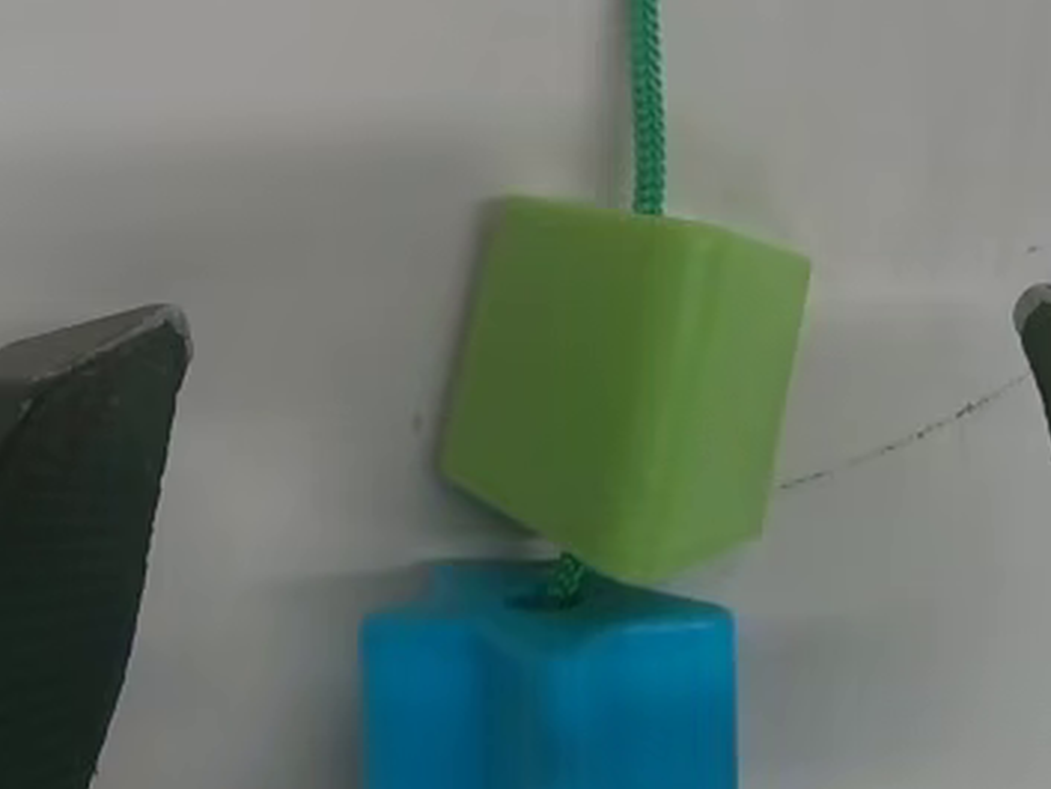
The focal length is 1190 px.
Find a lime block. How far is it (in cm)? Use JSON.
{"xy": [629, 424], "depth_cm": 9.9}
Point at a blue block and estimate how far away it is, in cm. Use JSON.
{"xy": [552, 769], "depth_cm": 9.4}
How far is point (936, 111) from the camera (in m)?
0.131
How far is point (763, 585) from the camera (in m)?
0.123
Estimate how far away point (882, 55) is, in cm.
13.1
